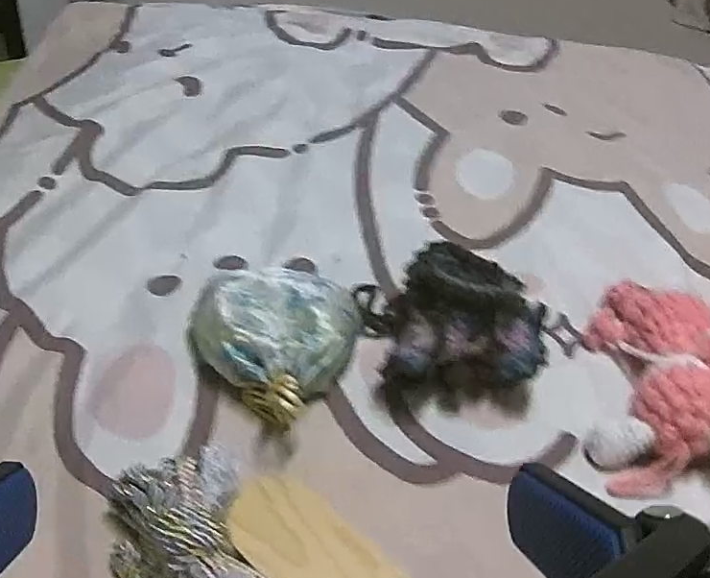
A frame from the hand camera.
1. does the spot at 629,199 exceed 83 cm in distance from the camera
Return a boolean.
false
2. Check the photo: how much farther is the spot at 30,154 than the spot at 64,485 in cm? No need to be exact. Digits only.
20
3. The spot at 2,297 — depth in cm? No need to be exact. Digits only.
38
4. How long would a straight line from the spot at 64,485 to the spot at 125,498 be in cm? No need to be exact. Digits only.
4
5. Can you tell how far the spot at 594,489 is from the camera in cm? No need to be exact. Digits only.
33
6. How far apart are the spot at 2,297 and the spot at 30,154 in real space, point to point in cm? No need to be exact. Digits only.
16
